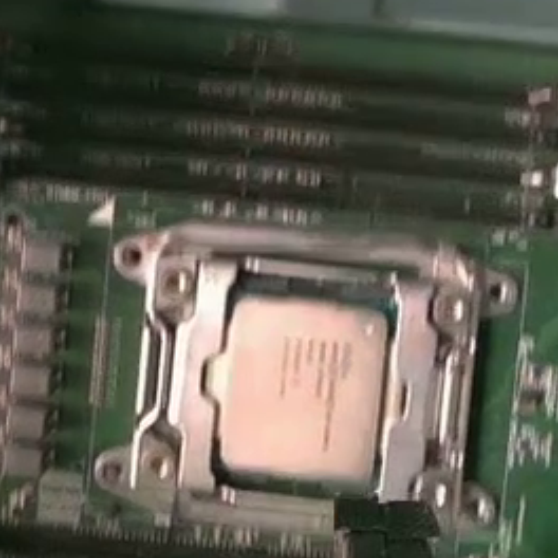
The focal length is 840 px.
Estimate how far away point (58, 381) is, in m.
0.218
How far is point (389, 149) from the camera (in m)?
0.217
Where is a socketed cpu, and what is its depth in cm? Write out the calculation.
Location: (303, 387)
Edges: (288, 478), (301, 297)
Apparent size = √((301 − 288)² + (478 − 297)²) = 181 px
Physical size ≈ 4.6 cm
Distance from the camera = focal length × physical size ÷ apparent size = 840 × 4.6 ÷ 181 = 21.3 cm
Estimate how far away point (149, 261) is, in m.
0.218
